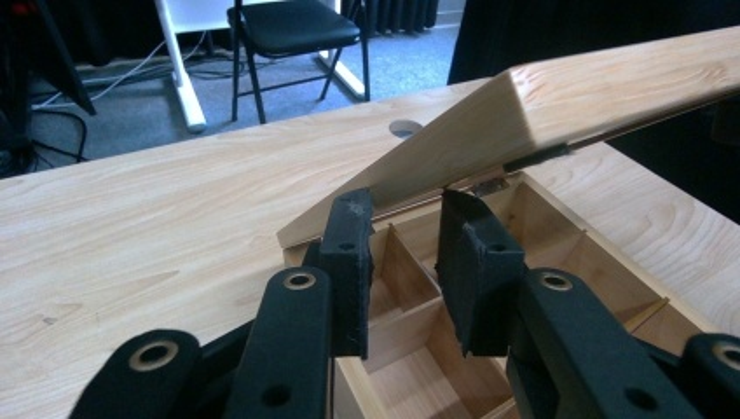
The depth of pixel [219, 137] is 475mm.
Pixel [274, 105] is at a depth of 1685mm.
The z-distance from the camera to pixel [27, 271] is 315mm.
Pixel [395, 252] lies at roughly 287mm from the camera.
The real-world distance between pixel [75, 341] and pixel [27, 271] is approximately 92mm.
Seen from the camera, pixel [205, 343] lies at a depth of 283mm.
